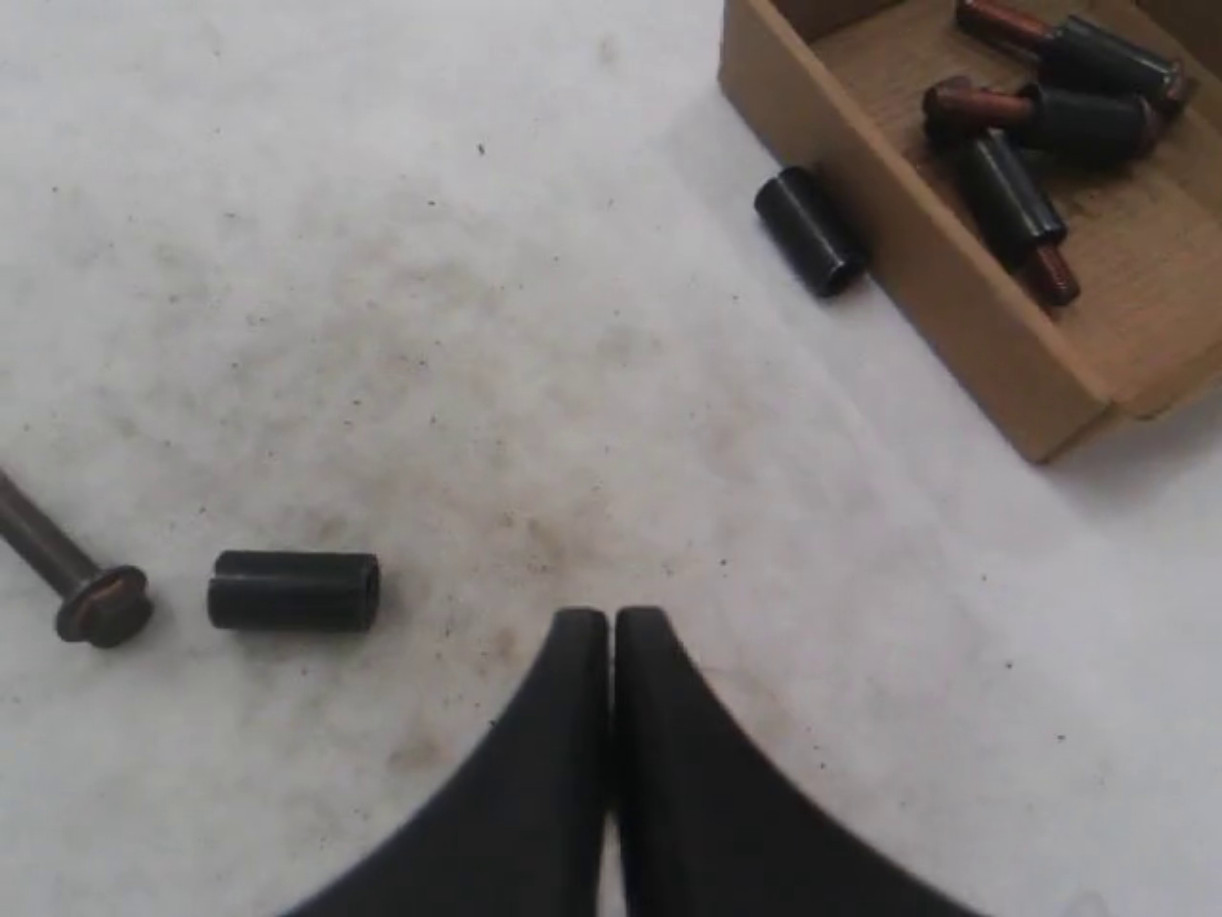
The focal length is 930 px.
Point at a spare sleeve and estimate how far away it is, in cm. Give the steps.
Location: (808, 230)
Endpoints: (774, 176), (847, 286)
Span in the image = √((847 - 774)² + (286 - 176)²) = 132 px
Actual span ≈ 3.6 cm
Depth = focal length · actual span / span in the image = 930 · 3.6 / 132 = 25.4 cm
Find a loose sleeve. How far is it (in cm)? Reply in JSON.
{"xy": [294, 593], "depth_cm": 20.5}
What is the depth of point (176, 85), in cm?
28.1
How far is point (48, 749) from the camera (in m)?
0.203
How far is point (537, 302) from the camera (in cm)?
25.6
